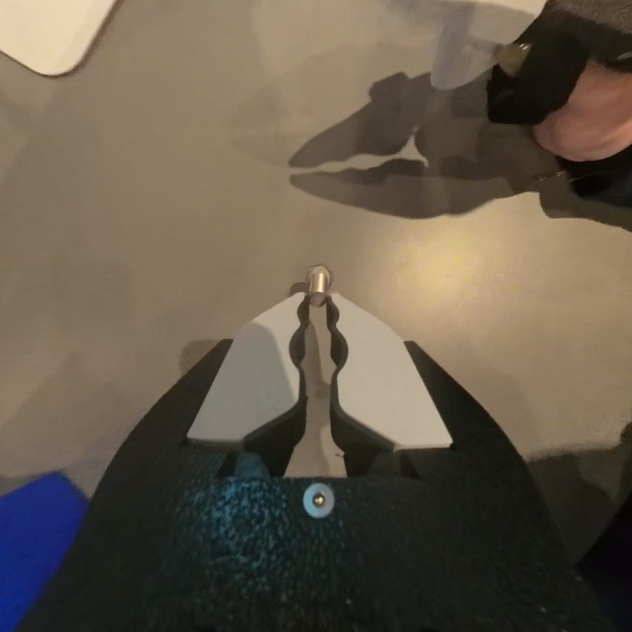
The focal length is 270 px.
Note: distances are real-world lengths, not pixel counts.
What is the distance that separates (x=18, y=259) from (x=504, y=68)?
341 millimetres

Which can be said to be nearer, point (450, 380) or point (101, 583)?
point (101, 583)

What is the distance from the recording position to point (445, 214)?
0.642 feet

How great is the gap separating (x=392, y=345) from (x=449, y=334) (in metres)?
0.125

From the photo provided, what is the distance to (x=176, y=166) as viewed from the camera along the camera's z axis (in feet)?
0.674

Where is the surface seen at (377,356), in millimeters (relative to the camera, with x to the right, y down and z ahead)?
(21, 14, 89)

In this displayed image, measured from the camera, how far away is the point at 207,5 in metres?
0.204

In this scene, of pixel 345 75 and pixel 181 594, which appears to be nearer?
pixel 181 594

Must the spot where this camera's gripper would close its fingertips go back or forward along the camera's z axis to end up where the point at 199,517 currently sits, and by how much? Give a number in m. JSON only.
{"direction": "back", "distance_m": 0.097}

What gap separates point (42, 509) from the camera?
0.594 ft

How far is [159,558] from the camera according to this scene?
43mm

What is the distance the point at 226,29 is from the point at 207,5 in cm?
2.3

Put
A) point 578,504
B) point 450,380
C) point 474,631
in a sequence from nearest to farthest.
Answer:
point 474,631 → point 450,380 → point 578,504

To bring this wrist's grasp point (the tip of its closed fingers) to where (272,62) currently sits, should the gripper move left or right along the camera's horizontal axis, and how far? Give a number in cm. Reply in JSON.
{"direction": "left", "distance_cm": 3.4}

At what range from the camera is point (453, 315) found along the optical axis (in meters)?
0.196

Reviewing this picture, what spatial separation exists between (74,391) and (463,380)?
300mm

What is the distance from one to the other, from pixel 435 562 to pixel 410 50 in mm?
286

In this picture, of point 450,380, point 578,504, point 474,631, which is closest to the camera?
point 474,631

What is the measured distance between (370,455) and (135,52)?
12.52 inches

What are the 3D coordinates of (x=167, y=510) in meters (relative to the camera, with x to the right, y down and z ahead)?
(-0.027, 0.035, 0.048)

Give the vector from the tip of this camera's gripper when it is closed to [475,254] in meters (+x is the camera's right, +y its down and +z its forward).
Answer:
(0.117, -0.036, 0.051)

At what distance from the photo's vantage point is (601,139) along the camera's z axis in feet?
0.447

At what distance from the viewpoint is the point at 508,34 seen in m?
0.092

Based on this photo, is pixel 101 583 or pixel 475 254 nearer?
pixel 101 583

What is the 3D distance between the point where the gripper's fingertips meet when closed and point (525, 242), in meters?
0.166

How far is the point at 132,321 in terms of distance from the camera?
207 mm

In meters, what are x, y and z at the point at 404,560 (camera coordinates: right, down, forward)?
(0.014, 0.039, 0.043)
